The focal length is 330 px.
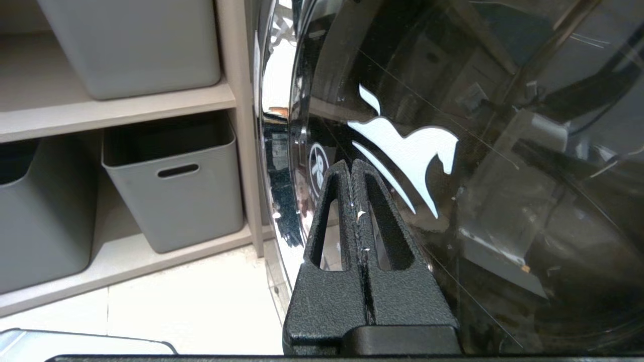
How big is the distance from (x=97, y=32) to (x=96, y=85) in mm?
91

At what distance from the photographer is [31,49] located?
2.279ft

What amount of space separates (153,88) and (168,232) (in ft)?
1.142

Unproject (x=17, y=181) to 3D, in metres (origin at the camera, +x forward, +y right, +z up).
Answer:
(0.564, -0.534, -0.002)

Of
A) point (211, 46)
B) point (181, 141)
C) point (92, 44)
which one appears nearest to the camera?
point (92, 44)

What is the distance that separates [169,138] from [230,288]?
466mm

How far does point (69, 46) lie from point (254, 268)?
1.983 ft

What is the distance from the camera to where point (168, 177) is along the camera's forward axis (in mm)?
661

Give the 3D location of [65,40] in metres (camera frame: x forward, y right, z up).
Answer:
(0.491, -0.391, 0.213)

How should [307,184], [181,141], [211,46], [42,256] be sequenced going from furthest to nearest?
[181,141] > [42,256] > [211,46] > [307,184]

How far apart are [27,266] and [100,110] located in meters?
0.414

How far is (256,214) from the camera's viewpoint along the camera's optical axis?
75.6cm

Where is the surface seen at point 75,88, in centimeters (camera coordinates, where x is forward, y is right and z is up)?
(59.8, -46.0, 17.1)

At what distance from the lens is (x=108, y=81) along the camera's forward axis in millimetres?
550

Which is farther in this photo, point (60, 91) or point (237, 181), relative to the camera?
point (237, 181)

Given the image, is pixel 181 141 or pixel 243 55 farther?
pixel 181 141

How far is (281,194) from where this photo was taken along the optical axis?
393mm

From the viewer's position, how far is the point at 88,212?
2.661ft

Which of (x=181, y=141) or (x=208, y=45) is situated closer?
(x=208, y=45)

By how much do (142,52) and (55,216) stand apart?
15.38 inches

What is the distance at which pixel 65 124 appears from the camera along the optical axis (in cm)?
52.2

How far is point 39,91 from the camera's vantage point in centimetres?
58.1

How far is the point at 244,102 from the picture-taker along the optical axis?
22.15 inches
